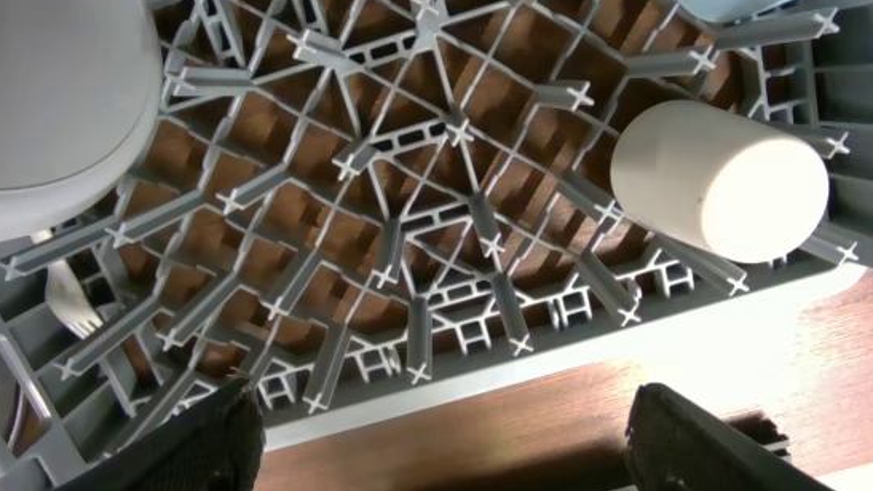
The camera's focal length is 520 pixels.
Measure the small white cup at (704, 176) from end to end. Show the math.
Real size ≈ 10.1 cm
Edges: (616, 145), (821, 218)
Size in pixels = √((821 - 616)² + (218 - 145)²) = 218 px
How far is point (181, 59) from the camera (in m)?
0.28
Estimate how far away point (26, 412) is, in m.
0.28
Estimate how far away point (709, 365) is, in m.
0.36
